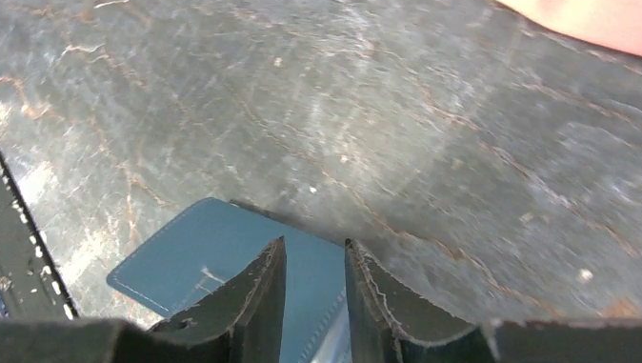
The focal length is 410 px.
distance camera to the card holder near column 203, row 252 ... 200 millimeters
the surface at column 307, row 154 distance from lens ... 231 millimeters
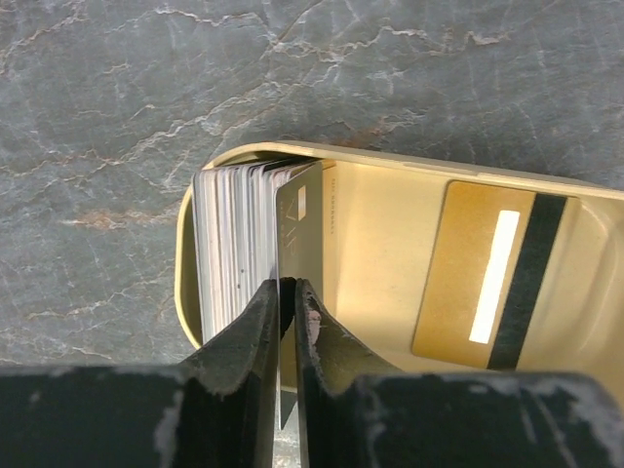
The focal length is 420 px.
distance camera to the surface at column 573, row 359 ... 193 millimeters
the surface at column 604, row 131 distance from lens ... 175 millimeters
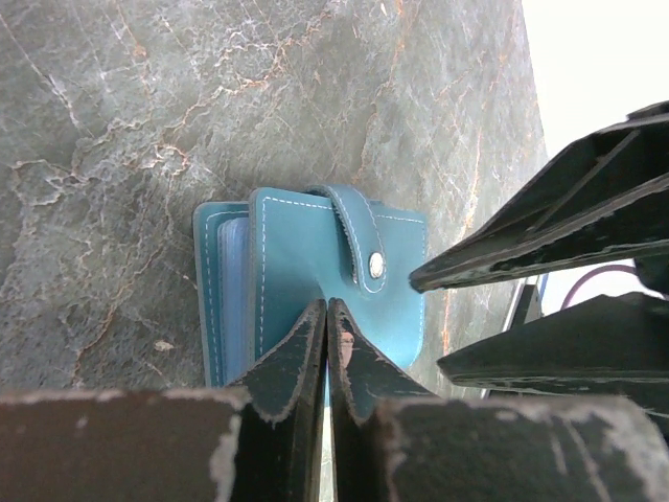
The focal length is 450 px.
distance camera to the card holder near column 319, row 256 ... 151 millimeters
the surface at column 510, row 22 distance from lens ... 402 millimeters
